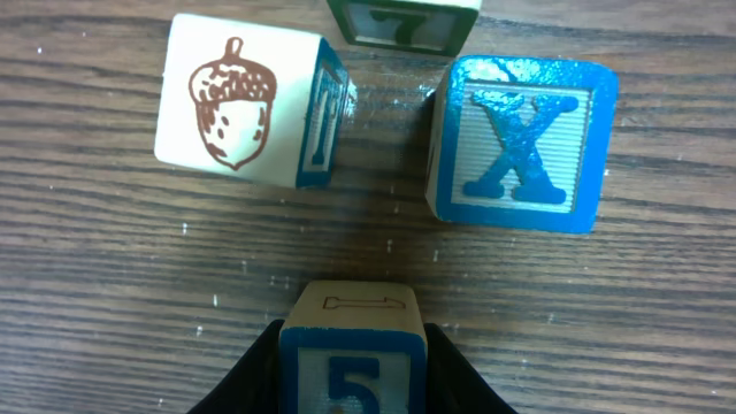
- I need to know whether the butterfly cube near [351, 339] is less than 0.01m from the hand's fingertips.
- No.
